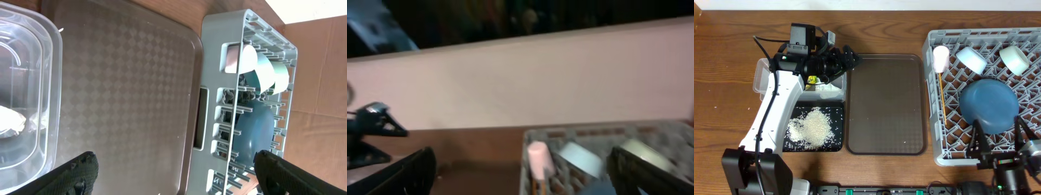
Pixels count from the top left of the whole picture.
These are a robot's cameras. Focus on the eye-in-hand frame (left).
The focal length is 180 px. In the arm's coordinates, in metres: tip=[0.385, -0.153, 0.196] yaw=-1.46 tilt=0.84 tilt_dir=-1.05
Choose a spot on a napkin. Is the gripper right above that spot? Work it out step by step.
Napkin: pixel (9, 120)
Where the gripper would land: (65, 105)
Error right in the image ≈ -0.056 m
Error up in the image ≈ -0.006 m
Image right, in the arm's axes = (cos(yaw), sin(yaw)) = (cos(-1.46), sin(-1.46)) = (0.111, -0.994)
Image up, in the arm's axes = (-sin(yaw), cos(yaw)) = (0.994, 0.111)
Move = error right × image right + error up × image up = -0.056 × (0.111, -0.994) + (-0.006) × (0.994, 0.111) = (-0.012, 0.055) m
New position = tip + move = (0.385, -0.153) + (-0.012, 0.055) = (0.373, -0.098) m
Length of the move = √((-0.012)² + 0.055²) = 0.056 m
Lined up (within 0.02 m)? 0.056 ≥ 0.02, so no
